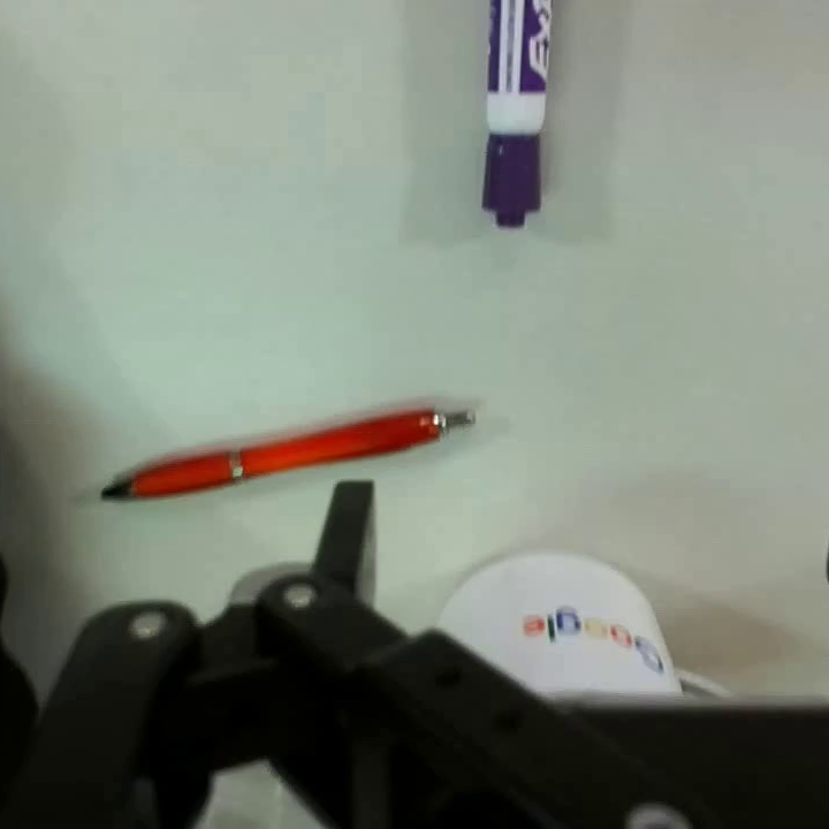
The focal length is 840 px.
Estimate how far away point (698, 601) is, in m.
0.328
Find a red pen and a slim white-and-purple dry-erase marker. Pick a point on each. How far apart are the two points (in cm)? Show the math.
Red pen: pixel (392, 433), depth ≈ 29.0 cm
Slim white-and-purple dry-erase marker: pixel (519, 36), depth ≈ 23.6 cm
Offset in the image plane ≈ 11.8 cm
Depth offset = 29.0 − 23.6 = 5.4 cm
Straight-line distance = √(offset in the image plane² + depth offset²) = √(11.8² + 5.4²) = 13.0 cm
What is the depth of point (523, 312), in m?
0.282
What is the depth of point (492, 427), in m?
0.299
